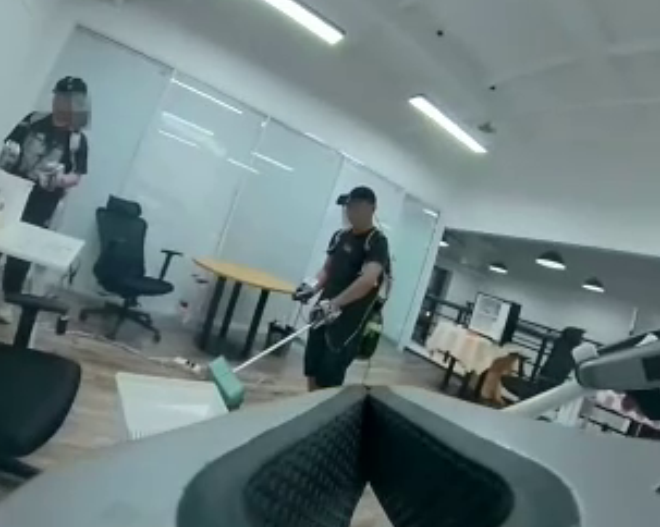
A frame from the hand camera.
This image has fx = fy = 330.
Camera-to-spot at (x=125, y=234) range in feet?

8.6

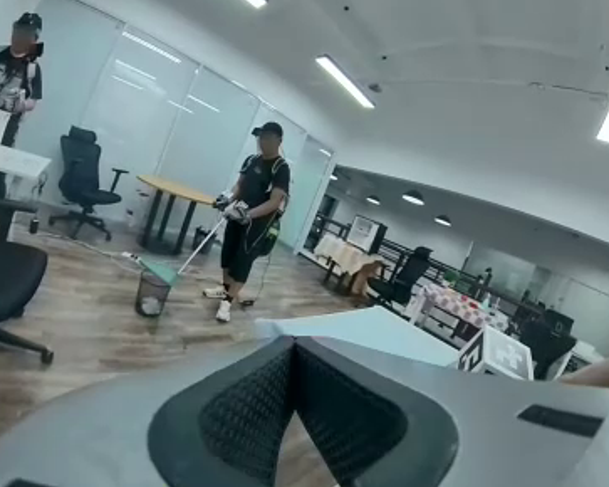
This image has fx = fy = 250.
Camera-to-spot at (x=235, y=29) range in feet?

9.1

